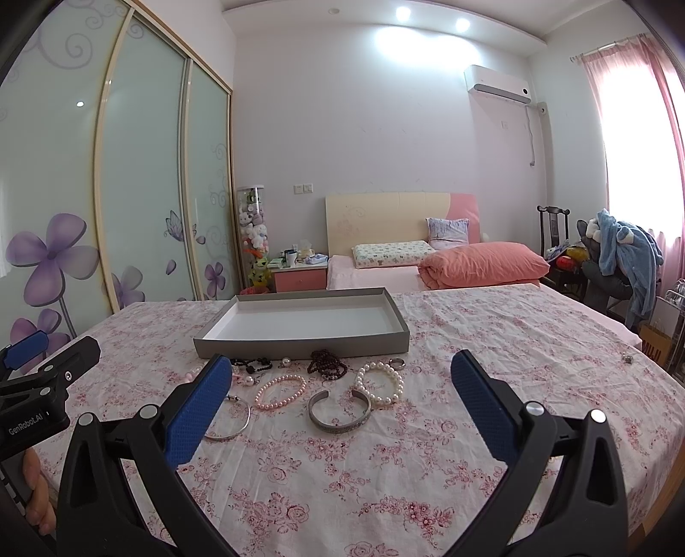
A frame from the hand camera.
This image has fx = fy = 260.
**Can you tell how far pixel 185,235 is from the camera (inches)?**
It's roughly 60.0 in from the lens.

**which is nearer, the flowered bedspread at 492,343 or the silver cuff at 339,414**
Pretty sure it's the silver cuff.

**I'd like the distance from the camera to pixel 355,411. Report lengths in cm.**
Estimated at 25.6 cm.

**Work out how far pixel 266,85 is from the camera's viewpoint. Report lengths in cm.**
Pixel 266,85 sits about 203.2 cm away.

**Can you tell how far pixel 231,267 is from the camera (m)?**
I'd estimate 2.263 m.

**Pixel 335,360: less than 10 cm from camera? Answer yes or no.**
No

